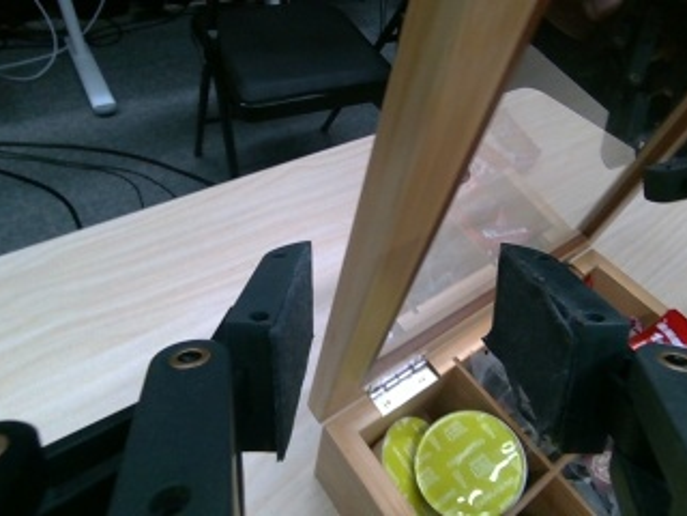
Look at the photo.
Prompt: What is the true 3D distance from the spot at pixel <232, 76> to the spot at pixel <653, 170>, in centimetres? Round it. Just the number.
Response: 90

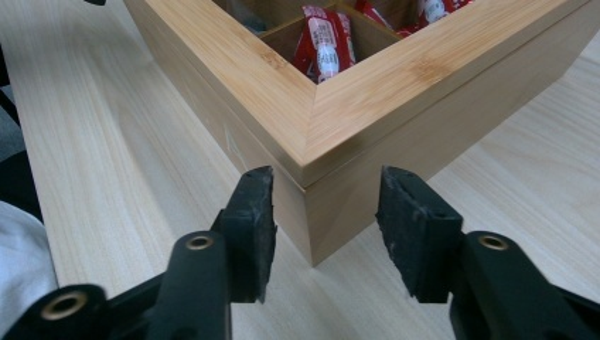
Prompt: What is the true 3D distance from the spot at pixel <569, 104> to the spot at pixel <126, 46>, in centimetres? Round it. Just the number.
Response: 36

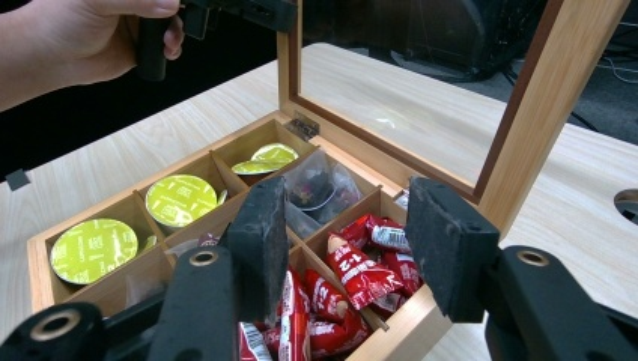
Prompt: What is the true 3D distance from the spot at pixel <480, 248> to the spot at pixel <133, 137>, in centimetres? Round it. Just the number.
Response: 51

